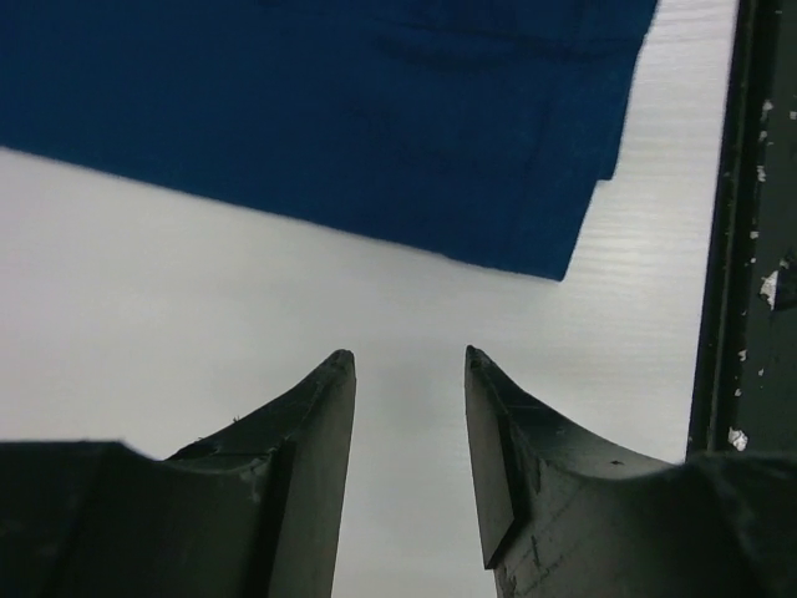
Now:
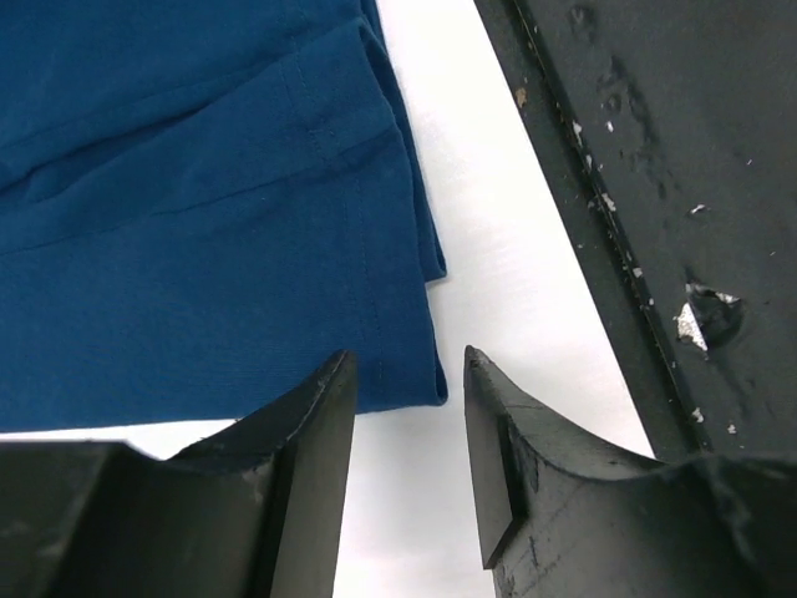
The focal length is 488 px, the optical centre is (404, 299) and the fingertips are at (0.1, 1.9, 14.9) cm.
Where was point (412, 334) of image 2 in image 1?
[568, 215]
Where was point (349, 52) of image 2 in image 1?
out of view
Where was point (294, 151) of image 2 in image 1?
[554, 19]
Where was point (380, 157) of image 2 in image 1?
[612, 58]
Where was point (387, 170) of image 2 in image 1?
[612, 72]
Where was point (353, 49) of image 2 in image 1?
out of view
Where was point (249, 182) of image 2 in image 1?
[494, 27]
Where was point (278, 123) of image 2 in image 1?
out of view
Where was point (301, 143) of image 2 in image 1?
[566, 15]
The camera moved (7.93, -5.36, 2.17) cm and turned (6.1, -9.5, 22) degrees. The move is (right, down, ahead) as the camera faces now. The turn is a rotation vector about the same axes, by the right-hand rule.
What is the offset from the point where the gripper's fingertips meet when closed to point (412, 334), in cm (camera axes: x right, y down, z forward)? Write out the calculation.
Same point in image 1: (568, 215)
Lens distortion: small
Corrected for the turn = (568, 215) rotated by (-6.1, 9.5, -22) degrees = (621, 189)
Shift in x = 621 - 412 = 209 px
Pixels from centre = 621 - 404 = 217 px
Depth = (focal length * move right - pixels from centre * move ahead) / shift = (488 * 7.93 - 217 * 2.17) / 209 = (3869.84 - 470.89) / 209 = 3398.95 / 209 = 16.3 cm
Right of the camera = (x - centre x) * depth / focal length = (412 - 404) * 16.3 / 488 = 0.3 cm
Down from the camera = (y - centre y) * depth / focal length = (334 - 299) * 16.3 / 488 = 1.2 cm
Offset = (right, down, depth) - fingertips = (0.3, 1.2, 16.3) - (0.1, 1.9, 14.9) = (0.2, -0.7, 1.4) cm
Between the fingers? maybe
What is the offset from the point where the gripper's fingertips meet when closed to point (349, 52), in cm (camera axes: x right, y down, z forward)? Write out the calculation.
Same point in image 1: out of view, so can't triangulate
Depth: about 14.1 cm
Right of the camera = (x - centre x) * depth / focal length = (349 - 404) * 14.1 / 488 = -1.6 cm
Down from the camera = (y - centre y) * depth / focal length = (52 - 299) * 14.1 / 488 = -7.1 cm
Offset = (right, down, depth) - fingertips = (-1.6, -7.1, 14.1) - (0.1, 1.9, 14.9) = (-1.7, -9.0, -0.8) cm
Between the fingers? no
